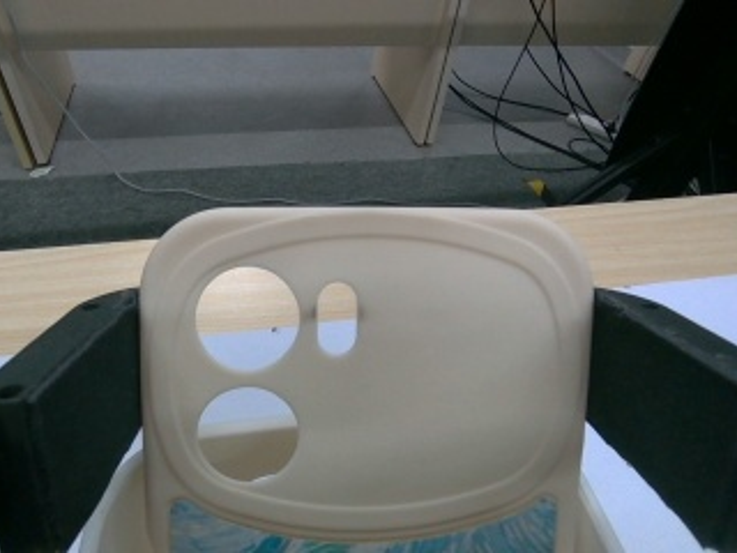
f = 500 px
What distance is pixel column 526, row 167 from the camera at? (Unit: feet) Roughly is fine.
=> about 5 feet
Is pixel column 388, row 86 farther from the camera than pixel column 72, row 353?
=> yep
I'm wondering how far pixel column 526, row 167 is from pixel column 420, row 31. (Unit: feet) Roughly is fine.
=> about 2 feet
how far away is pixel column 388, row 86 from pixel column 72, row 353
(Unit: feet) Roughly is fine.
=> about 6 feet
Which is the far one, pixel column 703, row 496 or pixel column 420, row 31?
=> pixel column 420, row 31
